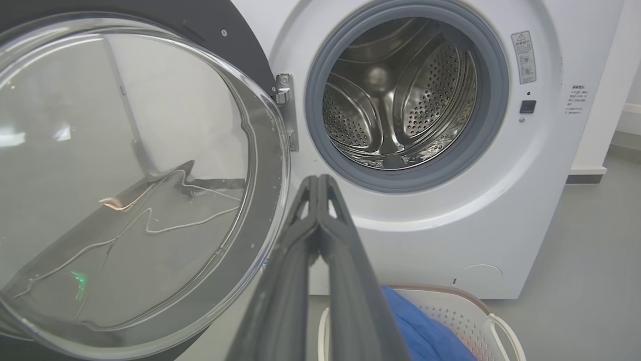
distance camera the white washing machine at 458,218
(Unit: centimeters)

53.5 centimeters

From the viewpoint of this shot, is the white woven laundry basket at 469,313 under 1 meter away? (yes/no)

yes

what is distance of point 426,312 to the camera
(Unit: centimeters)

55.5 centimeters

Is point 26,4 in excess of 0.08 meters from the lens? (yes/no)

yes

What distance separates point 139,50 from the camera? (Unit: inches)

9.2 inches

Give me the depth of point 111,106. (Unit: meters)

0.240 meters

